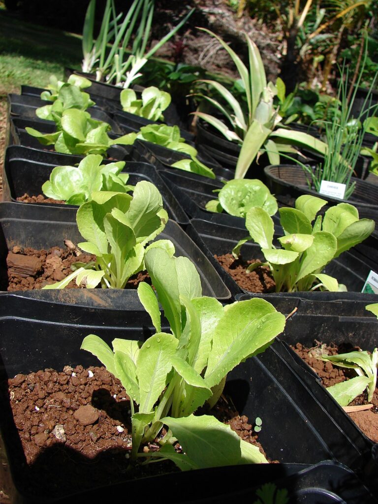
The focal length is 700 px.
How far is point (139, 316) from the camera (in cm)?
55.3
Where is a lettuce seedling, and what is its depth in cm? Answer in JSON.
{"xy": [187, 363], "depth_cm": 46.8}
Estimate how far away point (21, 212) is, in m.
0.670
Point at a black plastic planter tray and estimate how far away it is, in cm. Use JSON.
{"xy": [251, 250], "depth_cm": 75.3}
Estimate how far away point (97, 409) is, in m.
0.530
